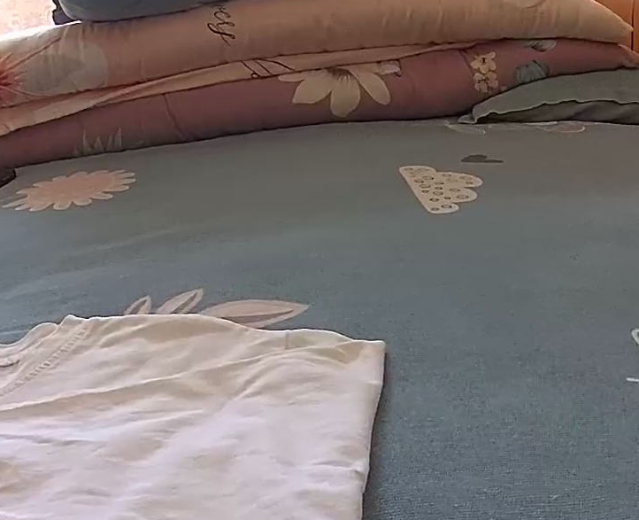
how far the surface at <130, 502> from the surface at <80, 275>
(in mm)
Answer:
about 271 millimeters
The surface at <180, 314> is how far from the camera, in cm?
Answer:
about 37.3 centimeters
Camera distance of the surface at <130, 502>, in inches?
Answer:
about 9.1 inches
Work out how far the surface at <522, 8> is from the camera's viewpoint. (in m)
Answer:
about 0.865 meters
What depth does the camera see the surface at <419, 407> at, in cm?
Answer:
about 28.8 centimeters
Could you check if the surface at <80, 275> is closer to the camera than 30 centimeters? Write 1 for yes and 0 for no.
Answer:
0
